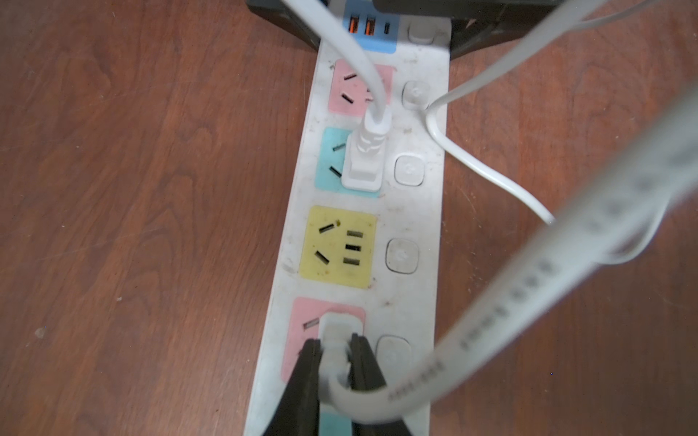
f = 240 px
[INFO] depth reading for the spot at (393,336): 0.109 m
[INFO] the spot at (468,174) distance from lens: 0.158 m
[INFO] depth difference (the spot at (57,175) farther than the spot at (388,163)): 0.027 m
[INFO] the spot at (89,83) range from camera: 0.172 m
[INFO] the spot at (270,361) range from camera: 0.109 m
